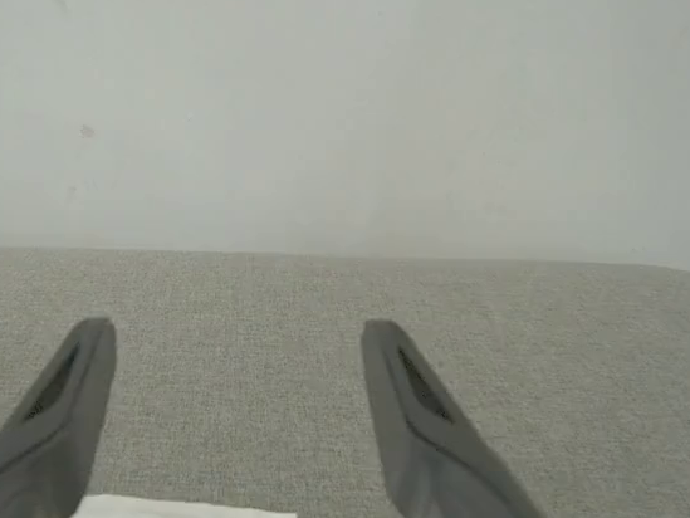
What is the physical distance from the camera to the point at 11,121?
0.42 metres

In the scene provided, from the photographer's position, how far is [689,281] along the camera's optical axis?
1.463 feet

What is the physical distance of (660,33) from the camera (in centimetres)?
44.7

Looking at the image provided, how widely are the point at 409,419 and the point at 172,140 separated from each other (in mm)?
395

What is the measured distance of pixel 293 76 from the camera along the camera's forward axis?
1.407 ft

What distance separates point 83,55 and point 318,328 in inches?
9.89

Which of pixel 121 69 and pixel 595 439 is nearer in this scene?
pixel 595 439

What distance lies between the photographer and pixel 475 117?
1.530 ft

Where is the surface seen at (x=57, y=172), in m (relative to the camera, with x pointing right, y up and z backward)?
(-0.218, 0.065, -0.444)

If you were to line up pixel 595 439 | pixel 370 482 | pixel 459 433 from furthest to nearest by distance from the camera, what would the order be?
pixel 595 439 > pixel 370 482 > pixel 459 433

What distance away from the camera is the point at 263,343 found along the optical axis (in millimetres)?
302

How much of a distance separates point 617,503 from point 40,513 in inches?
9.24

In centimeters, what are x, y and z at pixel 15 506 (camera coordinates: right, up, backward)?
(-3.9, -3.0, -6.8)

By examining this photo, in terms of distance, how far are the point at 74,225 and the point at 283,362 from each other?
0.884 feet

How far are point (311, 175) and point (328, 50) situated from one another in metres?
0.09

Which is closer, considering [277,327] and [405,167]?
[277,327]

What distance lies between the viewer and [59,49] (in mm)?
395

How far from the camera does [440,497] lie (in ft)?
0.26

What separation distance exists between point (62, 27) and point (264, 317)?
24.4 cm

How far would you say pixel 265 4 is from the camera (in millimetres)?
400

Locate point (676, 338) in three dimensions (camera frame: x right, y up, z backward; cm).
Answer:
(17.8, -4.4, -36.9)

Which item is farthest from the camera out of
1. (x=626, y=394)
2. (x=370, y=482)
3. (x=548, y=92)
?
(x=548, y=92)

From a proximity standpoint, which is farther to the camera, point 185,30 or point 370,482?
point 185,30
